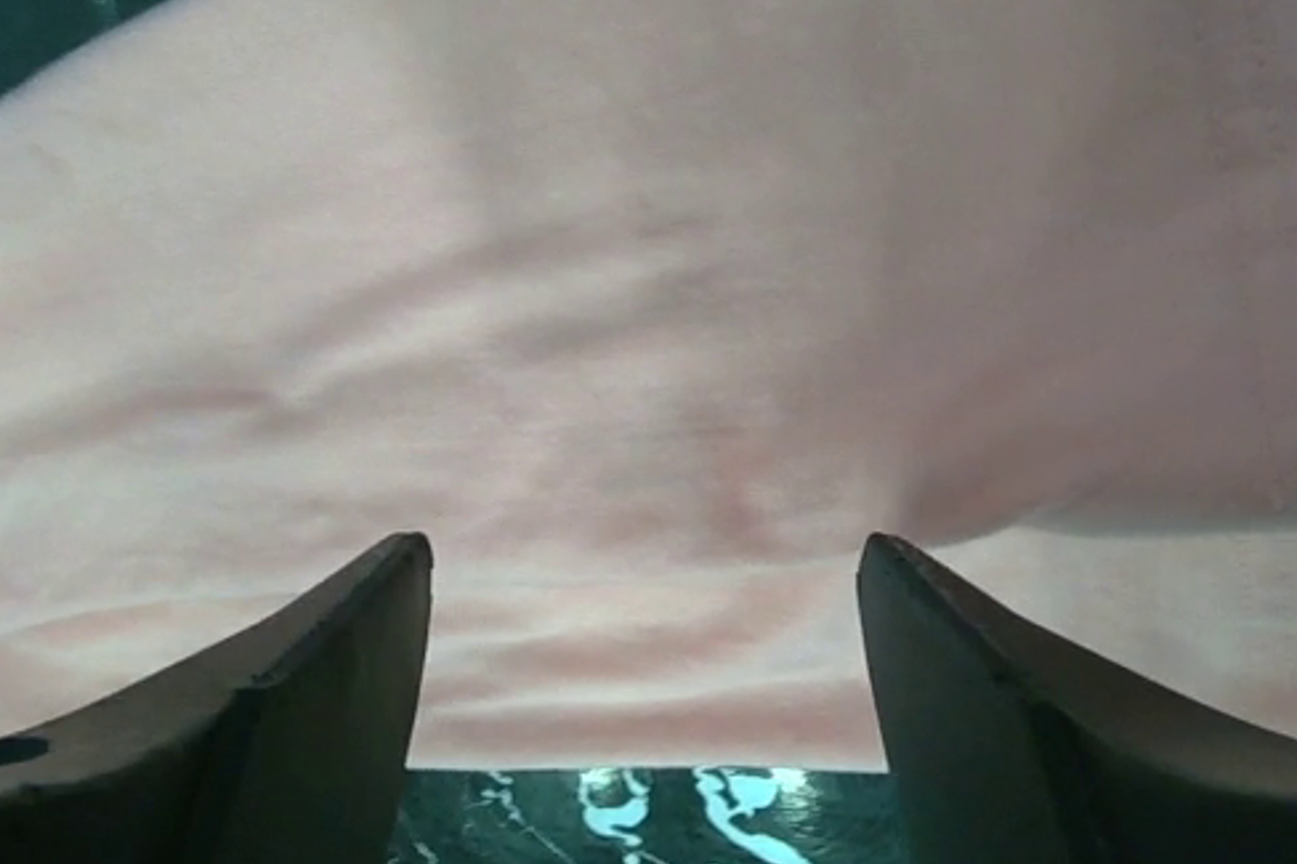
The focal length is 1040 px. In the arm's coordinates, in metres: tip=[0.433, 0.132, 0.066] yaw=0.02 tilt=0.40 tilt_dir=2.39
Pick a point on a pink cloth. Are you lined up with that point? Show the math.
Pink cloth: pixel (758, 171)
Where the gripper would land: (719, 387)
Error right in the image ≈ 0.005 m
Error up in the image ≈ 0.040 m
Image right, in the arm's axes = (cos(yaw), sin(yaw)) = (cos(0.02), sin(0.02)) = (1.000, 0.020)
Image up, in the arm's axes = (-sin(yaw), cos(yaw)) = (-0.020, 1.000)
Move = error right · image right + error up · image up = 0.005 · (1.000, 0.020) + 0.040 · (-0.020, 1.000) = (0.004, 0.040) m
Goal = tip + move = (0.433, 0.132) + (0.004, 0.040) = (0.437, 0.172) m
Length of the move = √(0.004² + 0.040²) = 0.040 m
Lined up (within 0.02 m)? 0.040 ≥ 0.02, so no
